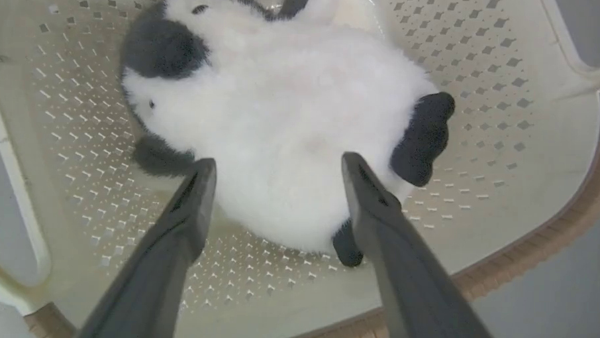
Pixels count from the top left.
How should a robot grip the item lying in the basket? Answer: Close the fingers gently around its soft body and lift it clear of the basket's sides.
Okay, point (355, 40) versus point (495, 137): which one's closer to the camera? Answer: Point (355, 40)
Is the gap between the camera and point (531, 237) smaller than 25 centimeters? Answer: Yes
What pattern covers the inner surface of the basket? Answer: Rows of small diamond-shaped holes
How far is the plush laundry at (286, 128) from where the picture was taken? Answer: ~18.1 centimeters
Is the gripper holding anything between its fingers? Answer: No, its fingers are open above the plush and have not closed on anything.
